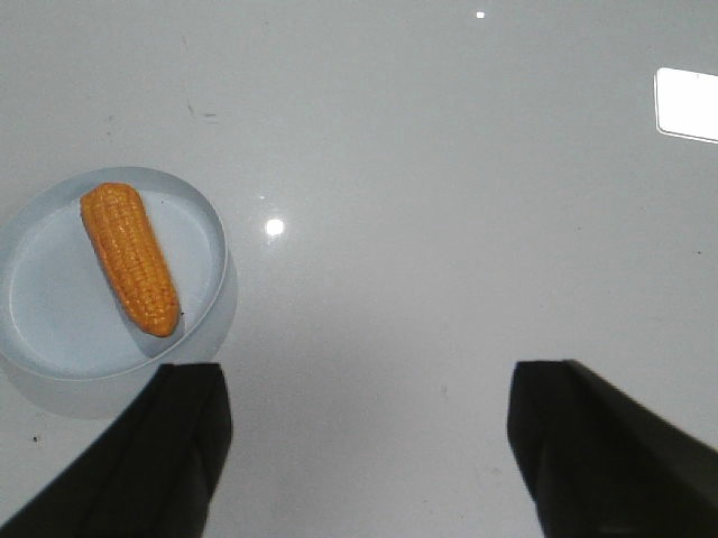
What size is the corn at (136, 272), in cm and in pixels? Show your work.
Physical span: about 12.9 cm
Endpoints: (101, 184), (161, 335)
Span in the image = sqrt((161 - 101)^2 + (335 - 184)^2) = 162 px
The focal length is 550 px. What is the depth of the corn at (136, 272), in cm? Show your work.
Depth = focal length * physical span / span in the image = 550 * 12.9 / 162 = 43.8 cm
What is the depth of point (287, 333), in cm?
42.3
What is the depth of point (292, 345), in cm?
41.9
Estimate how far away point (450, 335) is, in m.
0.424
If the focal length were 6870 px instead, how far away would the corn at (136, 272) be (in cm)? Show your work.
Depth = focal length * physical span / span in the image = 6870 * 12.9 / 162 = 547.1 cm
